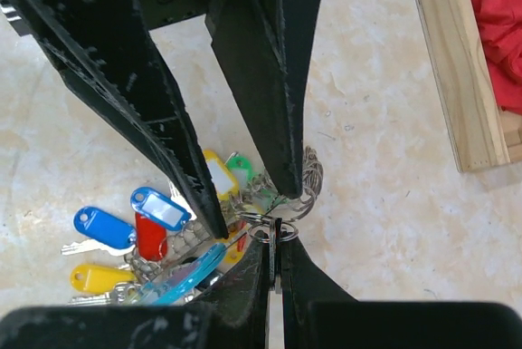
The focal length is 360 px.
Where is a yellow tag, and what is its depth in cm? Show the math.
Location: (97, 279)
Endpoints: (100, 293), (104, 266)
Size in pixels = √((104 − 100)² + (293 − 266)²) = 27 px
Actual size ≈ 2.1 cm
Distance from the camera = focal length × actual size ÷ size in pixels = 360 × 2.1 ÷ 27 = 28.0 cm
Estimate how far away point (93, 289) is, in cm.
26.8
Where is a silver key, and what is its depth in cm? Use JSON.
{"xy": [89, 245], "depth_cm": 27.2}
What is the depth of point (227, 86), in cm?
31.5
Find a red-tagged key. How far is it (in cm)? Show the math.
Location: (151, 234)
Endpoints: (150, 220), (152, 260)
Size in pixels = √((152 − 150)² + (260 − 220)²) = 40 px
Actual size ≈ 3.2 cm
Distance from the camera = focal length × actual size ÷ size in pixels = 360 × 3.2 ÷ 40 = 28.8 cm
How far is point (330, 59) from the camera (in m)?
0.349
